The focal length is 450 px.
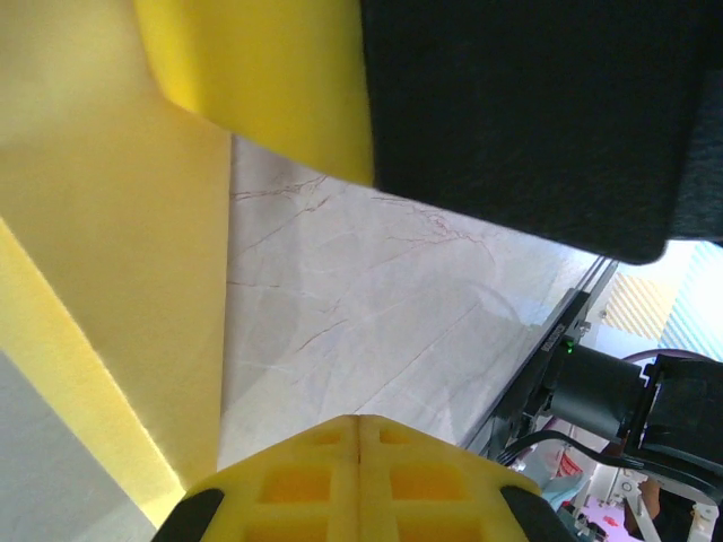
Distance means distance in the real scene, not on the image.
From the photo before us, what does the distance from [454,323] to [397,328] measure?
50mm

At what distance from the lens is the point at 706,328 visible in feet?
1.84

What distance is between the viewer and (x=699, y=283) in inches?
21.56

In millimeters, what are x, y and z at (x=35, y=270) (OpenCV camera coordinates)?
(-43, 0, 59)

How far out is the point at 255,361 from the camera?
0.10m

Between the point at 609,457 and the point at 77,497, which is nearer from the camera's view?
the point at 77,497

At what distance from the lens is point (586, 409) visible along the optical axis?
1.060 feet

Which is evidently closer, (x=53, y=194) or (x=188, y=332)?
(x=53, y=194)

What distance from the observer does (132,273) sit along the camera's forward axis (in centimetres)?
7.0

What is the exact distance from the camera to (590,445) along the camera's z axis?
33.8cm

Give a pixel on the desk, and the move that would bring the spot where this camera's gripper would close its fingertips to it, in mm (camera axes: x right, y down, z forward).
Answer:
[372,293], offset (4, -29, 37)

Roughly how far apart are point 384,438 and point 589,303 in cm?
41.2

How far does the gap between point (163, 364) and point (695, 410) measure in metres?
0.33

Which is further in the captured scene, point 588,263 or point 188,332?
point 588,263

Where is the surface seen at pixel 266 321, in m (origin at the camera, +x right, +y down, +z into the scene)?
(-0.020, 0.011, 0.099)

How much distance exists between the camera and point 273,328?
0.10 m

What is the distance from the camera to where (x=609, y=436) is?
0.32 m
